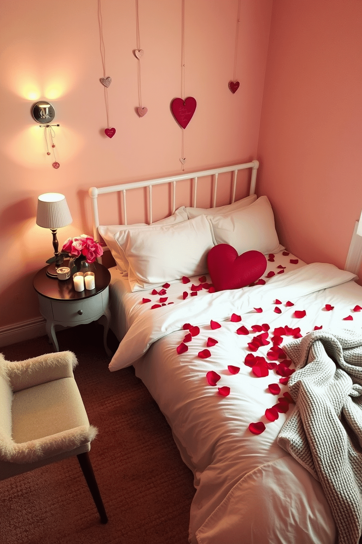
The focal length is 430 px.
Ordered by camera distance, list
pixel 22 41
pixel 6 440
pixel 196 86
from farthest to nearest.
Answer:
pixel 196 86 > pixel 22 41 > pixel 6 440

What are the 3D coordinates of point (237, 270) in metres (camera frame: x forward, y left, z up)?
(2.53, -0.33, 0.01)

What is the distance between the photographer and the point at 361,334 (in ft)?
6.68

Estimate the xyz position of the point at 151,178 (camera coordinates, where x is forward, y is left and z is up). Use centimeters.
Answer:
(280, 19, 61)

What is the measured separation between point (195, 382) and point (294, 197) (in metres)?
1.58

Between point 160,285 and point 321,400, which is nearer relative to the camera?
point 321,400

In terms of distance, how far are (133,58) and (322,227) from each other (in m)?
1.52

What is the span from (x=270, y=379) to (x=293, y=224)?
56.0 inches

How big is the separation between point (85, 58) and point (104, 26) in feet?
0.65

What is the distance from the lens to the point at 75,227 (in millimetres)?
2691

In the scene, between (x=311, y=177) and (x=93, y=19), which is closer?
(x=93, y=19)

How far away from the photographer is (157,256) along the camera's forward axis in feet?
8.26

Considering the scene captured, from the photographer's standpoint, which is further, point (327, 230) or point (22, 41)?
point (327, 230)

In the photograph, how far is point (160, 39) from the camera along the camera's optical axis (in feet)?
8.11

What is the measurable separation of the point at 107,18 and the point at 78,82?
1.18ft

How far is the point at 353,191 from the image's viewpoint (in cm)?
247

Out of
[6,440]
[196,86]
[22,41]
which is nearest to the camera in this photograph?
[6,440]

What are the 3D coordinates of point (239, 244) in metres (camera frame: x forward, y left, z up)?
(2.80, -0.38, 0.18)

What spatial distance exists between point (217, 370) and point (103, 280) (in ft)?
3.07

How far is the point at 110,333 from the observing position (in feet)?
9.45

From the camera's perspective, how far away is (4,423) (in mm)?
1595

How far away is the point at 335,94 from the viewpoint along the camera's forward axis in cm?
243

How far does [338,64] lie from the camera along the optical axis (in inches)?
93.6
